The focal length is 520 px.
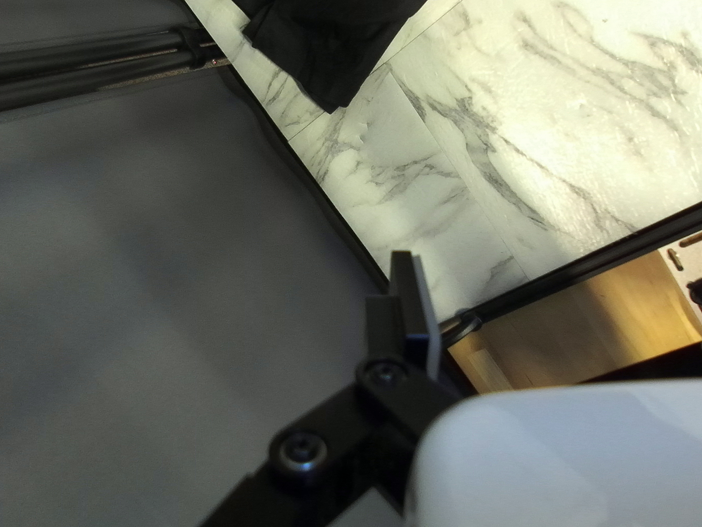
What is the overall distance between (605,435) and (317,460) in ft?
0.152

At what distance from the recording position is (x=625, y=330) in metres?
0.645

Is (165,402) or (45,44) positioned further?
(45,44)

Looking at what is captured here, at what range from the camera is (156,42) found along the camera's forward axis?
593mm

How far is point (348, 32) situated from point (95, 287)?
366mm

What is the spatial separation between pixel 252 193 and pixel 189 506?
34.1cm

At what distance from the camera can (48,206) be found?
1.405 feet

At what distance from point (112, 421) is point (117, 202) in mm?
197

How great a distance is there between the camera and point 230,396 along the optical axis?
461 mm

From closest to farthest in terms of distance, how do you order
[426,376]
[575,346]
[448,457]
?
1. [448,457]
2. [426,376]
3. [575,346]

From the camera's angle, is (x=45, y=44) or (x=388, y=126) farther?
(x=388, y=126)

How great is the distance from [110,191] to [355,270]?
1.025 feet

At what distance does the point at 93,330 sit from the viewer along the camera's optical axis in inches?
15.88

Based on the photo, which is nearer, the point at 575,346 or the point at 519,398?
the point at 519,398

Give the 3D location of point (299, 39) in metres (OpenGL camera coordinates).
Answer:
(-0.057, 0.244, -0.590)

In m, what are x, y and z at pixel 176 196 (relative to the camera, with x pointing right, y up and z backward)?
(-0.173, 0.066, -0.529)

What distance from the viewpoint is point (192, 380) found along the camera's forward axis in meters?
0.443

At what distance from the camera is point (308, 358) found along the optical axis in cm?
55.3

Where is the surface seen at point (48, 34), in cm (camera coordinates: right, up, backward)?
(-27.9, 21.1, -49.8)

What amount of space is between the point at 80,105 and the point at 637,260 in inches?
23.63

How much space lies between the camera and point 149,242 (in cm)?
47.9

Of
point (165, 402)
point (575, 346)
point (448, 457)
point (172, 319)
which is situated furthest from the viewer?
point (575, 346)

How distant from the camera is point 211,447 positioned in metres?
0.425
